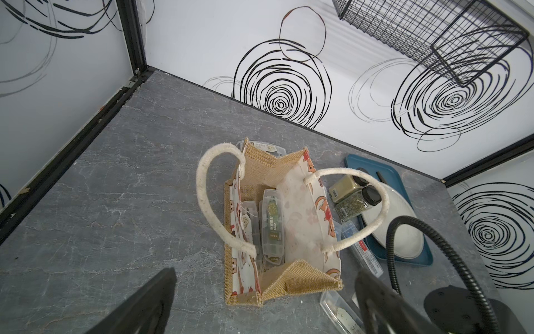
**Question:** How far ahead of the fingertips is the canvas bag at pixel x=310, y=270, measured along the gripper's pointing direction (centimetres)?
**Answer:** 9.7 centimetres forward.

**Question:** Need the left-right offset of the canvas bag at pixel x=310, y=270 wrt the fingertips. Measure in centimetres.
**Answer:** Something like 5.8 centimetres right.

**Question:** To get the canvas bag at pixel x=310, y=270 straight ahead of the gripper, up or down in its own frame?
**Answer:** It's down.

